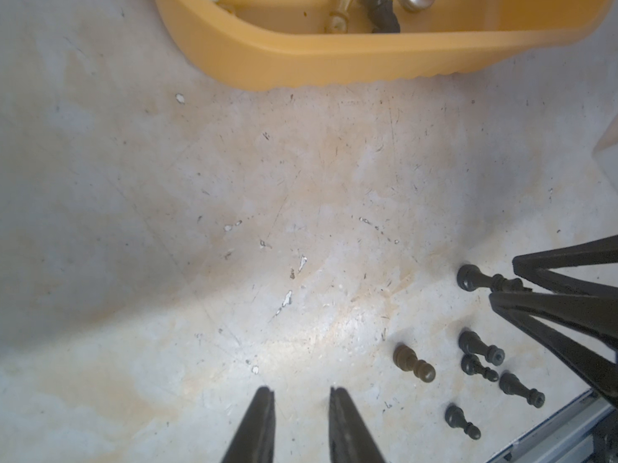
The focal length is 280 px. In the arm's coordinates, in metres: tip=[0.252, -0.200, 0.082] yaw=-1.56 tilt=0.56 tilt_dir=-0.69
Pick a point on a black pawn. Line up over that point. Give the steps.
Black pawn: at (456, 419)
Spot straight below the gripper: (246, 322)
Gap right in the picture: about 0.160 m
Gap up in the picture: about -0.090 m
Picture right, in the arm's axes = (cos(yaw), sin(yaw)) = (cos(-1.56), sin(-1.56)) = (0.011, -1.000)
Picture up, in the arm's axes = (-sin(yaw), cos(yaw)) = (1.000, 0.011)
Move = gap right * picture right + gap up * picture up = 0.160 * (0.011, -1.000) + (-0.090) * (1.000, 0.011) = (-0.088, -0.161) m
Target = tip + move = (0.252, -0.200) + (-0.088, -0.161) = (0.164, -0.361) m
Distance to move = sqrt((-0.088)^2 + (-0.161)^2) = 0.183 m
Lined up to begin with (within 0.02 m)? 0.183 >= 0.02, so no
